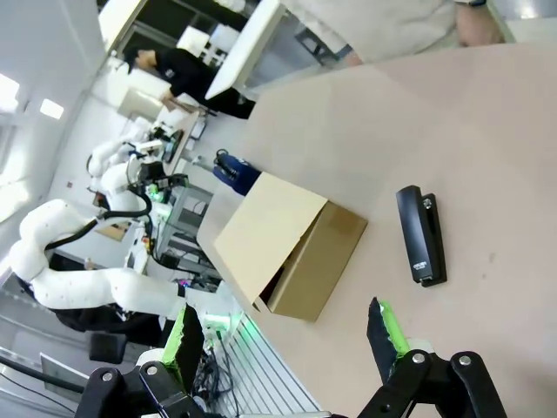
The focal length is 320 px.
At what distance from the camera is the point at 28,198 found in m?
3.663

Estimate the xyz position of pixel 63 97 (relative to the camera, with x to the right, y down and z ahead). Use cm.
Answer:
(-322.1, -180.4, 372.3)

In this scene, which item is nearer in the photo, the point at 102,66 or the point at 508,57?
the point at 508,57

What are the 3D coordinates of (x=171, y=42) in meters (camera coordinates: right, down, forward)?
(-2.081, -3.409, 5.260)

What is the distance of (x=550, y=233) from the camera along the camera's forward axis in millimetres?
234

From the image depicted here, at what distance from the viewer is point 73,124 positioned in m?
4.860

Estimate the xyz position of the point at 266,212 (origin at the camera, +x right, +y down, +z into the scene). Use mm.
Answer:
(-20, -8, 535)

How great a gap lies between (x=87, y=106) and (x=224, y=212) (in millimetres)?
5625

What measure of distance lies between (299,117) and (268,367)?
0.648 m

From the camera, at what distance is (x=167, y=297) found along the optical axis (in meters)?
0.870

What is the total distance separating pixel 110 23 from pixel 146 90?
1593 mm

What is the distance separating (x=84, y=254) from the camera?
516.9 centimetres

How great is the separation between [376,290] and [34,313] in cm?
423.3

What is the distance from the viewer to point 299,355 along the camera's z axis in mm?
484

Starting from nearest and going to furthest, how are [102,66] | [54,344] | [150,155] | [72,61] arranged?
[150,155] < [54,344] < [72,61] < [102,66]

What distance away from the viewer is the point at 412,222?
34.3 centimetres

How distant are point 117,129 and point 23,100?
2.992 m

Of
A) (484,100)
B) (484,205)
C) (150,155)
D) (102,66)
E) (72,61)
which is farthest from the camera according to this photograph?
(102,66)

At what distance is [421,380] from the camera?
90 millimetres

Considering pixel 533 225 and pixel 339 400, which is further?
pixel 339 400

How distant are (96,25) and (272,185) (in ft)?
15.111

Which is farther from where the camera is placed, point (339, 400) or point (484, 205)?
point (339, 400)

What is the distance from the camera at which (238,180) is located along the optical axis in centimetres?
79.5
